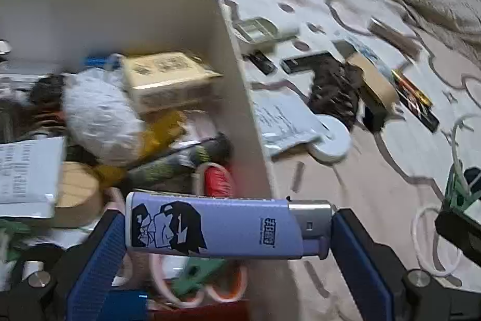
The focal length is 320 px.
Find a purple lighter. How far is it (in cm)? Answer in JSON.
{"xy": [224, 229], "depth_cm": 11.0}
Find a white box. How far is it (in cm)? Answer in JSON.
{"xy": [245, 107], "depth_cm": 21.0}
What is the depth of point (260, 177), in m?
0.183
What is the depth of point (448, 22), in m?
0.505
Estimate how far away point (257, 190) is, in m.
0.186
